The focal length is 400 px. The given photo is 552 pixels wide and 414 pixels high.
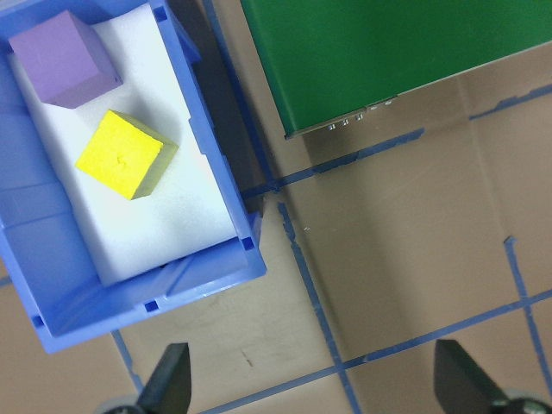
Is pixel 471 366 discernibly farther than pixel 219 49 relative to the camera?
No

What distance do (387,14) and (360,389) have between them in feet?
1.397

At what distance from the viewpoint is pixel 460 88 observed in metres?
0.446

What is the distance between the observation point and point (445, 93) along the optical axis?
44.7cm

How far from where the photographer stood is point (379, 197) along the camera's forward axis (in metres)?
0.463

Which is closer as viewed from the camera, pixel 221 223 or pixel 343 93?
pixel 343 93

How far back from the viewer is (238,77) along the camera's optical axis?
0.443 meters

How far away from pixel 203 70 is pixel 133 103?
85 millimetres

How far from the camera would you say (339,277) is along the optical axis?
0.477 meters

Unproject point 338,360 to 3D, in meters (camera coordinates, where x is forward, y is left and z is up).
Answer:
(0.492, -0.073, -0.188)

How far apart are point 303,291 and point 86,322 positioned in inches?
9.34

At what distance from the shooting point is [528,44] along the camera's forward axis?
1.216 feet

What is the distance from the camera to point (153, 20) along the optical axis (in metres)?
0.403

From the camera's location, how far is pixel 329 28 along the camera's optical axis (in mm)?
371

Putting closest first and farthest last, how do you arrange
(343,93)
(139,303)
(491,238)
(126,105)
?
(139,303), (343,93), (126,105), (491,238)

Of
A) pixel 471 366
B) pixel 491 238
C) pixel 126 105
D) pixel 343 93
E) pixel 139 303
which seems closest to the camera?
pixel 471 366

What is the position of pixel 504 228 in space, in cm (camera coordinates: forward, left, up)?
(47.0, -26.5, -2.5)

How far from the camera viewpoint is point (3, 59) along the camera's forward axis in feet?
1.313

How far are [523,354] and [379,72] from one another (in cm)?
39.1

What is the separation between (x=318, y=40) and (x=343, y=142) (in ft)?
0.400

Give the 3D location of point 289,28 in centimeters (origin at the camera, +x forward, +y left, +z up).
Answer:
(37.1, -0.9, 16.7)

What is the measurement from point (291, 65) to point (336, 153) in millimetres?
120

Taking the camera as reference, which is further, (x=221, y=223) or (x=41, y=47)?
(x=221, y=223)
